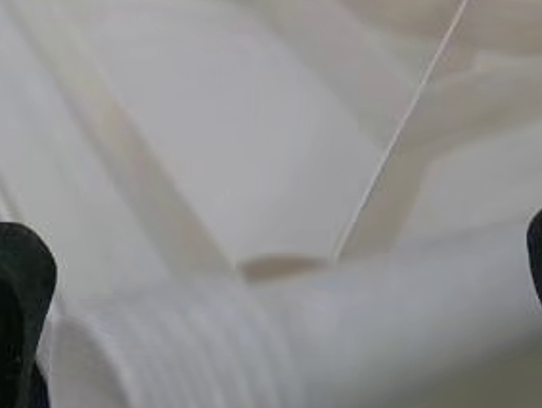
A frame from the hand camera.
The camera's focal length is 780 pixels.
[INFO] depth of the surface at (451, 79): 33.4 centimetres
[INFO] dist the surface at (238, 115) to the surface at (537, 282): 21.0 centimetres
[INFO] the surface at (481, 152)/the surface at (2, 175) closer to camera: the surface at (2, 175)
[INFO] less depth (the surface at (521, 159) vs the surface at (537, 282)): the surface at (537, 282)
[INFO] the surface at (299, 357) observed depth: 18.0 centimetres
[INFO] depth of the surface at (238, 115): 30.4 centimetres
